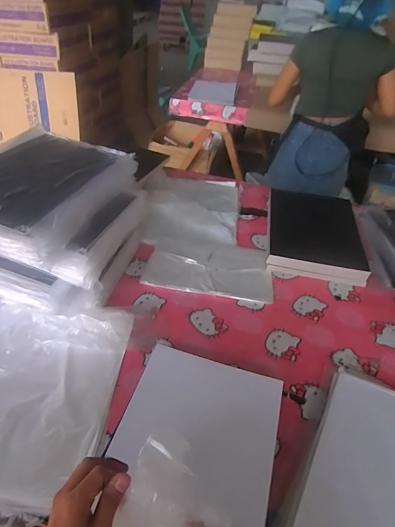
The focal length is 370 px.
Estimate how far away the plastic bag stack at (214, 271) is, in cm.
99.5
